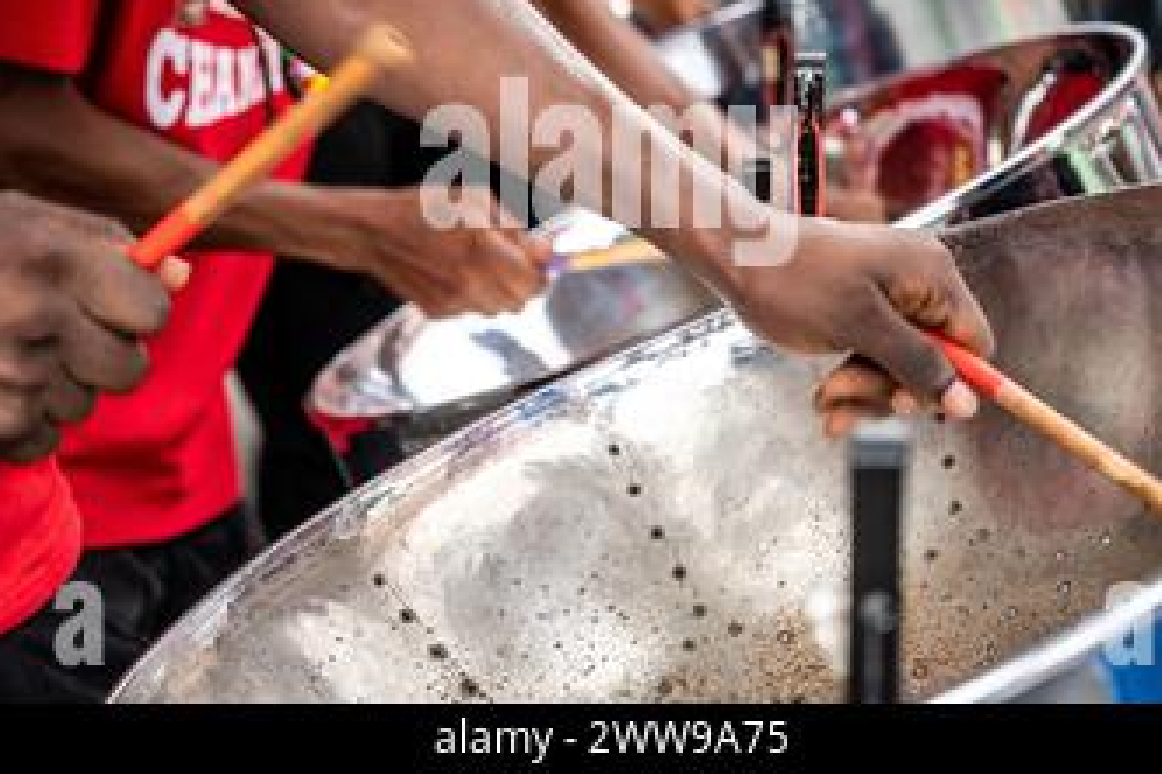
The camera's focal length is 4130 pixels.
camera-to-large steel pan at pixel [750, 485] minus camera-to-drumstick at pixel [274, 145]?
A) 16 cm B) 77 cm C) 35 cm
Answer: C)
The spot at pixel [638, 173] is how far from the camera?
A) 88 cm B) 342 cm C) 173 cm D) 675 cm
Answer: C)
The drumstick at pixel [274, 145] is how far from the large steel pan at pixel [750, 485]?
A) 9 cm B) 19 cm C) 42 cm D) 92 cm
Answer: C)
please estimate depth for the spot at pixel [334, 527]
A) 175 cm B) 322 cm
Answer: A)
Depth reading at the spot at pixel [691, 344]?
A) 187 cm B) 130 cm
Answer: A)
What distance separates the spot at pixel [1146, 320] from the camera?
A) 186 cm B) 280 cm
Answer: A)
